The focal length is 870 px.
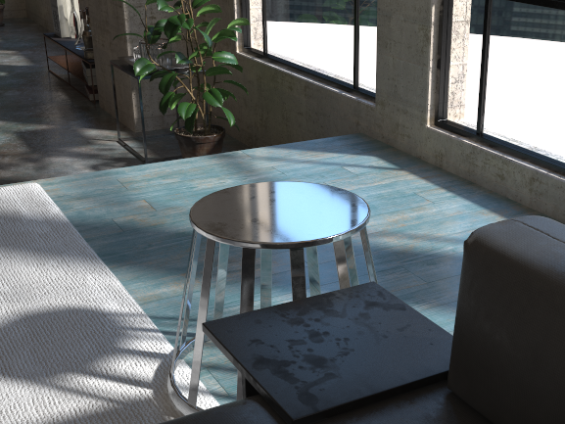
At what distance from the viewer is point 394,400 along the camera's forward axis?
1547 mm

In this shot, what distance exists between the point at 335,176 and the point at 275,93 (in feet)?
5.67

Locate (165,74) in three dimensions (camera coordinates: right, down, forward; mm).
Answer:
(-679, -803, 5275)

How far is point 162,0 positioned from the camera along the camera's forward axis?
16.3 ft

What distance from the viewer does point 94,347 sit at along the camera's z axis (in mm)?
2522

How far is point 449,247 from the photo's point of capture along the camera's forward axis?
317 cm

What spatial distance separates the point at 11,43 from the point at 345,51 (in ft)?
20.7

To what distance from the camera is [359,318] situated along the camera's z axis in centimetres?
180

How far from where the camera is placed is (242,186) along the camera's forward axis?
7.74ft

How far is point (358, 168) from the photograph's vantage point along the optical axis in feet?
13.4

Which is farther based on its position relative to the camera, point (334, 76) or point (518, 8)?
point (334, 76)

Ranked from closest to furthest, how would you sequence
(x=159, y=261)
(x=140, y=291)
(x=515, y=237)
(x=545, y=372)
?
(x=545, y=372) < (x=515, y=237) < (x=140, y=291) < (x=159, y=261)

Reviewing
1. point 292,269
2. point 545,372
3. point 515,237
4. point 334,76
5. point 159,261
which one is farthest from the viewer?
point 334,76

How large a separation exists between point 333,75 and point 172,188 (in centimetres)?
154

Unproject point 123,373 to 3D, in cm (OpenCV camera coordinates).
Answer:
(-43, 44, 238)

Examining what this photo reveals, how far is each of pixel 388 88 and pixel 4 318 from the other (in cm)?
237

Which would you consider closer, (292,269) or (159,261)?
(292,269)

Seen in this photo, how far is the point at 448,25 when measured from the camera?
13.0 ft

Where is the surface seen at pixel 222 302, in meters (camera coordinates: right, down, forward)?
(-0.17, 0.26, 2.52)

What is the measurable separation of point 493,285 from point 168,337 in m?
1.38

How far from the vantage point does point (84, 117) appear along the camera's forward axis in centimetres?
696

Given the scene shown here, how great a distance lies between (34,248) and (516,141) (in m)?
1.99
